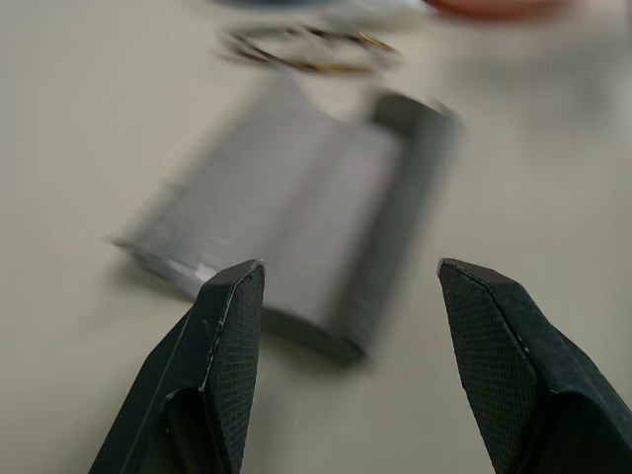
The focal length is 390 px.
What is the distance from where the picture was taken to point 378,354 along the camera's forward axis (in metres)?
0.154

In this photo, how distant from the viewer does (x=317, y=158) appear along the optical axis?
242mm

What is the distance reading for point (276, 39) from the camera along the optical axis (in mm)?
326

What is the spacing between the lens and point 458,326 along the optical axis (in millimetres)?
92

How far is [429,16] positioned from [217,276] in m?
0.347

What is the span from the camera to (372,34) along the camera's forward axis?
32.8 centimetres

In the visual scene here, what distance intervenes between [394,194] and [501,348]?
158 mm

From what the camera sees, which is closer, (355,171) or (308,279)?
(308,279)

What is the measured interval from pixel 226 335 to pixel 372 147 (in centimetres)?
19.7

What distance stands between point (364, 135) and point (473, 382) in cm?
19.6

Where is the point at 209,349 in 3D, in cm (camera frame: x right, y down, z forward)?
(-1.7, 1.8, 6.4)

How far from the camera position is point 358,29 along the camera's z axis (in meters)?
0.332

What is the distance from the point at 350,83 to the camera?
0.287 metres

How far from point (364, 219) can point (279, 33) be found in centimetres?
21.5

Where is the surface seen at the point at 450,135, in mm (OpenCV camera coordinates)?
(86, -66, 249)

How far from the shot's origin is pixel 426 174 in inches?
9.01

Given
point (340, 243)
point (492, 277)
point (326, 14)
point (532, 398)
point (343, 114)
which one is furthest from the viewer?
point (326, 14)

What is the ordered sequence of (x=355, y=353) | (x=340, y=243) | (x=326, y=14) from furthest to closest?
(x=326, y=14) > (x=340, y=243) > (x=355, y=353)

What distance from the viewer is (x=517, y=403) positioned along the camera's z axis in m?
0.064

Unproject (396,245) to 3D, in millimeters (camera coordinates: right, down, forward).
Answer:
(40, 3, 198)

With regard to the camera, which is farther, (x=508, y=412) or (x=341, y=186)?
(x=341, y=186)

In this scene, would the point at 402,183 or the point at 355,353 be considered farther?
the point at 402,183

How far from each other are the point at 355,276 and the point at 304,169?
84mm
